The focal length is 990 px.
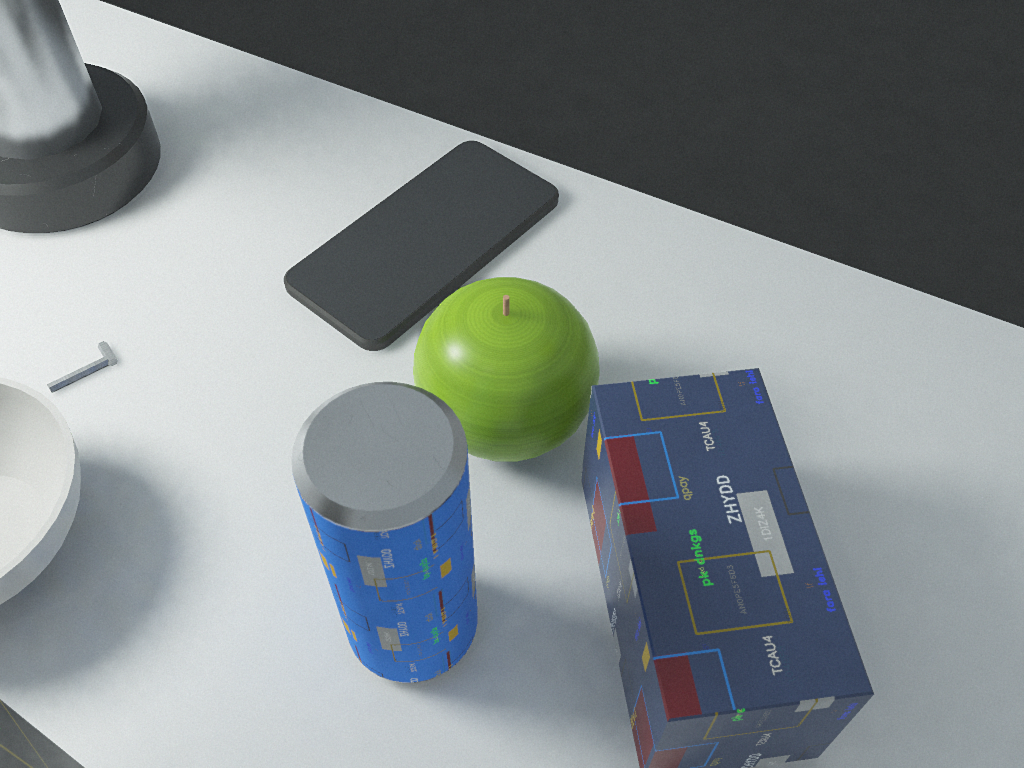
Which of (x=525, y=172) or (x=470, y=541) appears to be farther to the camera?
(x=525, y=172)

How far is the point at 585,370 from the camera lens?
1.344 ft

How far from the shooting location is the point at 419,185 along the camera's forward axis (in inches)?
21.47

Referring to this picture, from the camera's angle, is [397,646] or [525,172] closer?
[397,646]

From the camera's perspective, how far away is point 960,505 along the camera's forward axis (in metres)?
0.436

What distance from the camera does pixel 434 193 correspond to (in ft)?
1.777

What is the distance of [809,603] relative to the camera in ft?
1.087

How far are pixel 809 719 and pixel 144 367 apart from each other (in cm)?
33.9

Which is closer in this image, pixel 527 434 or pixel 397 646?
pixel 397 646

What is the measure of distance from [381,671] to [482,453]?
0.319 feet

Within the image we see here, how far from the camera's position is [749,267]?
20.50 inches

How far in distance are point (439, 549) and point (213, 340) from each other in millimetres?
234

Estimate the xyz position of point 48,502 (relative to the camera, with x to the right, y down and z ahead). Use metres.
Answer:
(-0.201, 0.051, 0.428)

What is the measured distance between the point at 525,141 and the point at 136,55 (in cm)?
119.8

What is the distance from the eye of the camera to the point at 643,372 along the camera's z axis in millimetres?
479

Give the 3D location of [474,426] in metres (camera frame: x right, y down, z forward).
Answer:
(-0.015, 0.017, 0.403)

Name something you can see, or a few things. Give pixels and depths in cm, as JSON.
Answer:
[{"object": "box", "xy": [715, 576], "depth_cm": 33.7}, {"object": "can", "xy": [392, 525], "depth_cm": 28.3}]

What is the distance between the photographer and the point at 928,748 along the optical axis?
0.374 m
